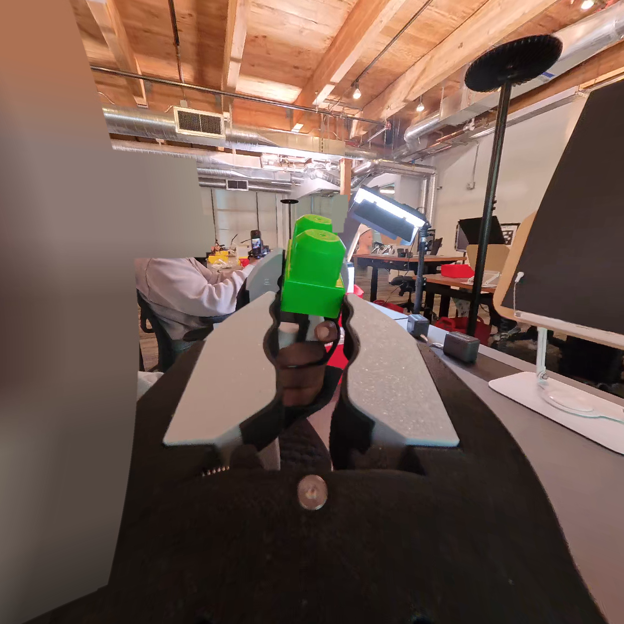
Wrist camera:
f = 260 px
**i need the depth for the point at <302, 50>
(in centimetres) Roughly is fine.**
341 cm.

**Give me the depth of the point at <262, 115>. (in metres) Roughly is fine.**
4.68 m.

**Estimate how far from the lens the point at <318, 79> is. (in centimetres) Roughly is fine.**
372 cm.

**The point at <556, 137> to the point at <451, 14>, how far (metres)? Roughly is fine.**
2.32 m.

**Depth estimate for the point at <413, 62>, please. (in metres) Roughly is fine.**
3.65 m.

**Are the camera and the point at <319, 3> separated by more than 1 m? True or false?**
True.

